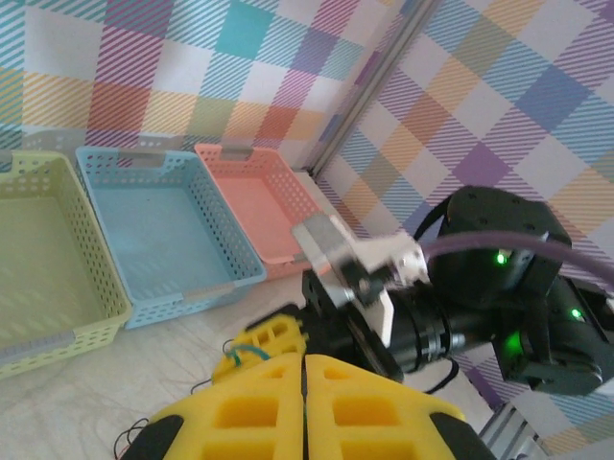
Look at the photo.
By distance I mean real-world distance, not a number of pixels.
Operator: What's the as-the-crow-flies distance from the spot at (x=403, y=388) to the spot at (x=153, y=393)? Reply in plain English.
Robot: Straight line: 476 mm.
Operator: Distance of the spot at (x=363, y=330) from the lens? Reply in plain English.
Robot: Around 226 mm.
Operator: From the camera, how far is the spot at (x=567, y=42)? Reply in plain English.
Robot: It's 653 mm away.
Operator: Is the spot at (x=403, y=388) more than 30 mm from where the picture was taken? Reply YES or NO.
Robot: YES
Operator: The spot at (x=490, y=446) is how far from the spot at (x=309, y=34)? Reply in plain English.
Robot: Roughly 840 mm.
Operator: For this photo, is the spot at (x=343, y=263) or the spot at (x=153, y=393) closer to the camera? Reply in plain English.
Robot: The spot at (x=343, y=263) is nearer the lens.
Operator: Tell me the distance from the viewpoint to the spot at (x=309, y=34). Reply in plain English.
Robot: It's roughly 721 mm from the lens.
